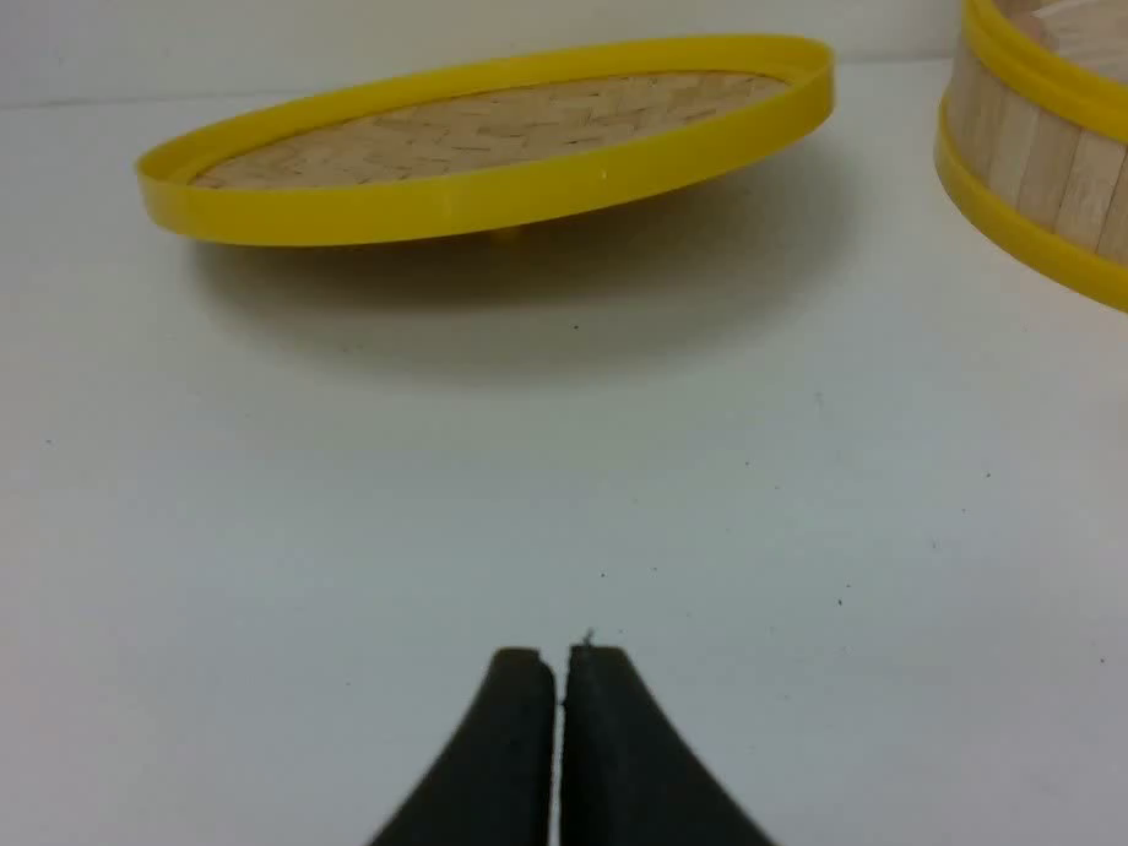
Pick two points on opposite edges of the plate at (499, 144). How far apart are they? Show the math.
True size ≈ 23.3 cm
Opposite edges: (146, 205), (832, 87)
Size in the image = √((832 − 146)² + (205 − 87)²) = 696 px
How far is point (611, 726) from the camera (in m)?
0.096
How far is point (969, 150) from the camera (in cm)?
43.2
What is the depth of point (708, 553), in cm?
31.9
